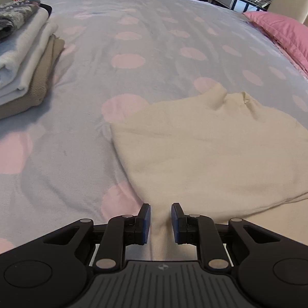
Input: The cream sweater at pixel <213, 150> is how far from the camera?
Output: I'd say 25.4 cm.
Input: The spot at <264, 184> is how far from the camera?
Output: I'd say 24.2 cm.
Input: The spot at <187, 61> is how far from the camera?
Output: I'd say 40.8 cm.
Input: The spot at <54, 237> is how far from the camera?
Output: I'd say 7.5 cm.
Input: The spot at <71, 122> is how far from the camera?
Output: I'd say 25.3 cm.
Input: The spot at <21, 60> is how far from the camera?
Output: I'd say 18.1 cm.
